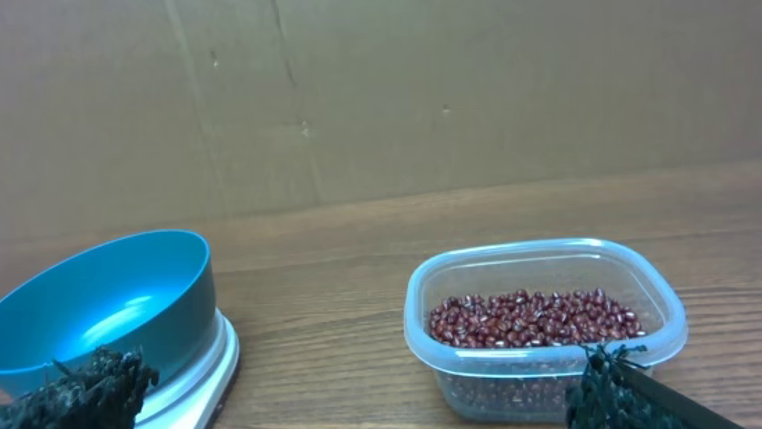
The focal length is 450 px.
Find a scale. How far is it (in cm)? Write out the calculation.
Location: (181, 407)
Edges: (167, 381), (215, 413)
Apparent size = √((215 − 167)² + (413 − 381)²) = 58 px
Real size ≈ 4.2 cm
Distance from the camera = focal length × real size ÷ apparent size = 450 × 4.2 ÷ 58 = 32.6 cm
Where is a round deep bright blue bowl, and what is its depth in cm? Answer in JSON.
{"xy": [125, 297], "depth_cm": 41.0}
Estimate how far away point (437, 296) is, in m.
0.338
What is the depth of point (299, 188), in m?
0.657
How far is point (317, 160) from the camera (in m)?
0.636
